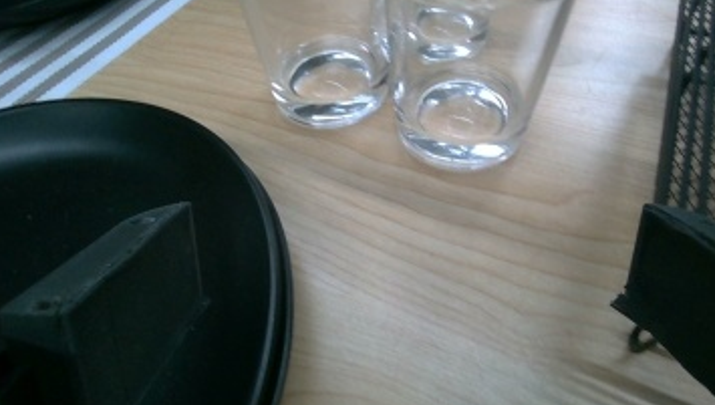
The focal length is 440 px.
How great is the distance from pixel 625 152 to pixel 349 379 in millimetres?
161

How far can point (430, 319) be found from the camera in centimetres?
16.2

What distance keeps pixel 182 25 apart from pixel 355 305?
0.783ft

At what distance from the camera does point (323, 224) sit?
0.626 feet

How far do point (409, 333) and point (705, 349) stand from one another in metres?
0.102

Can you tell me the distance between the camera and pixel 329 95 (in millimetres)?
209

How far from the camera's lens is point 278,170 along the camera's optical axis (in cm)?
21.2

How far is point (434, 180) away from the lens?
0.200m

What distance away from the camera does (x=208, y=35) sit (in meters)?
0.288

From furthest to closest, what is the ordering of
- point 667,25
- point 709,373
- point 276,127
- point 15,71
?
point 15,71 > point 667,25 > point 276,127 > point 709,373

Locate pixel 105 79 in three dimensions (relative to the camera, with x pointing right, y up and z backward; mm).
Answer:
(-153, 75, -269)

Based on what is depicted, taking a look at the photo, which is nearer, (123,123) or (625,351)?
(625,351)

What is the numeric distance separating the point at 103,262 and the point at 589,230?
173mm

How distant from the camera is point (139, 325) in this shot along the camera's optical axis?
0.223 ft

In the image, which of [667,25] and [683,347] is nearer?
[683,347]

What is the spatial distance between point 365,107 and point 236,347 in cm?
13.4

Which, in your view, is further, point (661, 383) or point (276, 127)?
point (276, 127)

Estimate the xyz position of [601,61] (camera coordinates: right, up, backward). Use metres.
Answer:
(0.138, 0.080, -0.239)

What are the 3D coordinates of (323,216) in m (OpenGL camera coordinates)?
(-0.015, -0.006, -0.194)

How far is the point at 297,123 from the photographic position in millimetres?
230

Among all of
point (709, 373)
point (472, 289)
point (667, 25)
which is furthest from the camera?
point (667, 25)

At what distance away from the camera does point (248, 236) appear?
15.0 centimetres
